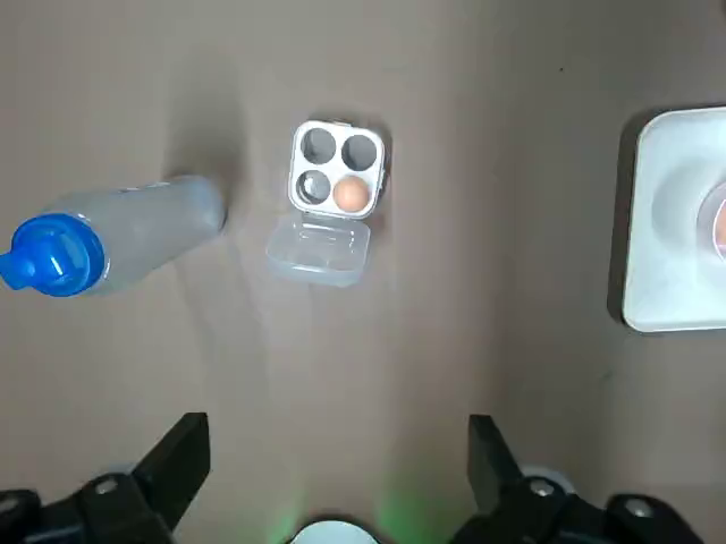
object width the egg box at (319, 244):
0.098 m.
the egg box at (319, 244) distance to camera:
0.482 m.
